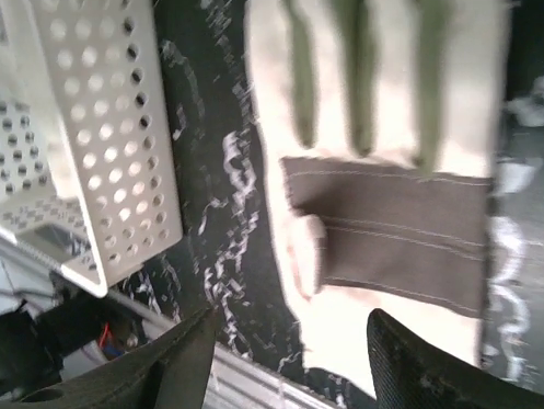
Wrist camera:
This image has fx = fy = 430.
**Question:** Distance, please: fingertips to the fabric located at 331,315. Measure in inches. Use a full sentence.
**Answer:** From the fingertips, the distance to the fabric located at 331,315 comes to 5.5 inches.

**Question:** Determine the left-right offset of the glove located at 379,86 from the fingertips. Measure in inches. Use a full sentence.
**Answer:** Seen from the wrist camera, the glove located at 379,86 is offset from the fingertips by 1.6 inches right.

**Question:** Depth of the glove located at 379,86 from the viewer? Measure in inches. Use a full sentence.
**Answer:** In camera coordinates, the glove located at 379,86 has a depth of 7.8 inches.

